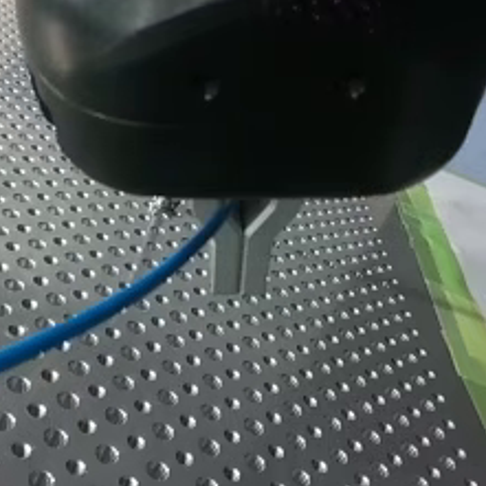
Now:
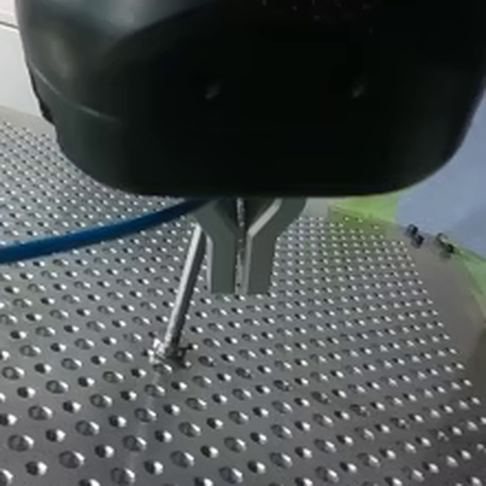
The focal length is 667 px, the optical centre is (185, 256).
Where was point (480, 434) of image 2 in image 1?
[385, 276]
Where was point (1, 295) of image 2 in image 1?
[29, 152]
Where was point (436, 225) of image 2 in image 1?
hidden
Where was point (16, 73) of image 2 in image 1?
out of view
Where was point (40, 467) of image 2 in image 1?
[90, 273]
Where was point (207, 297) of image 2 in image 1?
hidden
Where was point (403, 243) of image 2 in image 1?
hidden
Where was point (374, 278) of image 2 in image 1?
hidden
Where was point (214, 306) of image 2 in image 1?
hidden
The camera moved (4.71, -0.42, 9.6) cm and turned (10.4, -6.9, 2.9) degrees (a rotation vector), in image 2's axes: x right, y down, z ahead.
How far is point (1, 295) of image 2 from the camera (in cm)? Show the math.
In image 1: (29, 152)
Lens distortion: small
With the camera's turn undone = (29, 152) rotated by (-10.4, 6.9, -2.9) degrees = (111, 281)
Parallax in x = 111 - 1 = 110 px
Pixels from centre = 111 - 185 = -74 px
Depth = (focal length * move right - pixels from centre * move ahead) / parallax = (667 * 4.71 - (-74) * 9.6) / 110 = (3141.57 - (-710.4)) / 110 = 3851.97 / 110 = 35.0 cm
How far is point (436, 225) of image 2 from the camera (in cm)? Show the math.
In image 1: hidden, so can't triangulate
Depth by eye ≈ 87.9 cm
